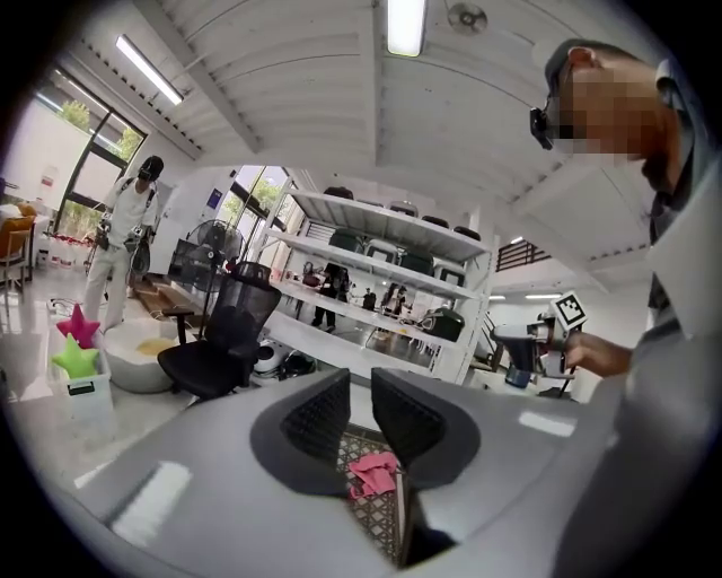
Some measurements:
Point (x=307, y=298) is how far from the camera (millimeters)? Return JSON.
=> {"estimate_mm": 1279}
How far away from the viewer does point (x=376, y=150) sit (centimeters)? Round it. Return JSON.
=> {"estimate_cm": 163}
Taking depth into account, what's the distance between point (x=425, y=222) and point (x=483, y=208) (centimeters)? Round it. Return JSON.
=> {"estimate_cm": 121}
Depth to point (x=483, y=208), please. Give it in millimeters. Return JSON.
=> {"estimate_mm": 1769}
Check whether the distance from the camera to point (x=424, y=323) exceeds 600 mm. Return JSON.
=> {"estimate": true}
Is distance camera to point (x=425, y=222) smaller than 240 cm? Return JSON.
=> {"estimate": true}
